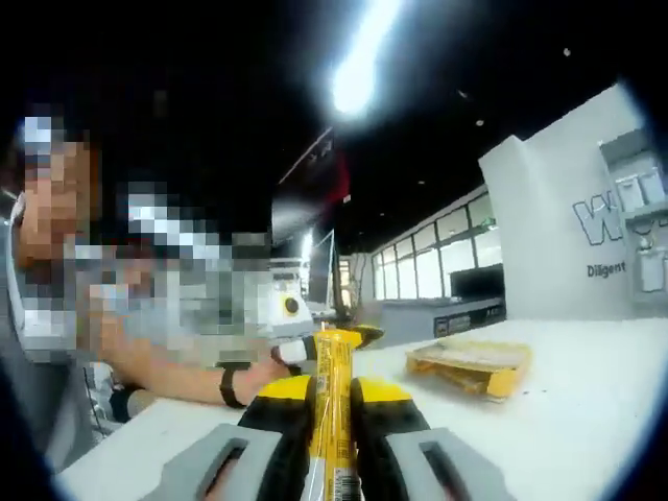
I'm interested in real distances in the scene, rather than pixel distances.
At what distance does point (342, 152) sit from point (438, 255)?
393.4cm

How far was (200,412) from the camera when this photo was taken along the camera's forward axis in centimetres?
24.4

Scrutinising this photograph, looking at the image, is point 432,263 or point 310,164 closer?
point 310,164

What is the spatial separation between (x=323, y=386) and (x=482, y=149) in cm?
329.4

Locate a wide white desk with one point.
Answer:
[585, 418]

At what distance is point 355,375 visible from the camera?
0.436 metres

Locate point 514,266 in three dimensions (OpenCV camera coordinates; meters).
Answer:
(2.202, -0.091, 2.033)

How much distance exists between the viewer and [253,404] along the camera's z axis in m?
0.078

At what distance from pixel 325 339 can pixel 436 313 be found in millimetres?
1993

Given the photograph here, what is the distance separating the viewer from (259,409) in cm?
7.3

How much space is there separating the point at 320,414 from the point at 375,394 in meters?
0.027

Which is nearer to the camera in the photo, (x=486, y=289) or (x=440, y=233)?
(x=486, y=289)

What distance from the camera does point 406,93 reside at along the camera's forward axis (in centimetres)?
149.9

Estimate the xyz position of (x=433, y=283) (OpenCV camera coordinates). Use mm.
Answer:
(1979, 187, 4074)

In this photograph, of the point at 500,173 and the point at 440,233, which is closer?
the point at 500,173

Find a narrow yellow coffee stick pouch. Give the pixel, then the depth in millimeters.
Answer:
(334, 360), 112 millimeters

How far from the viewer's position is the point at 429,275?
4.202 m

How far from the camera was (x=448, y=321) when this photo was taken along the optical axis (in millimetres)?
1865

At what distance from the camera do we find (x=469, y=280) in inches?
113.07
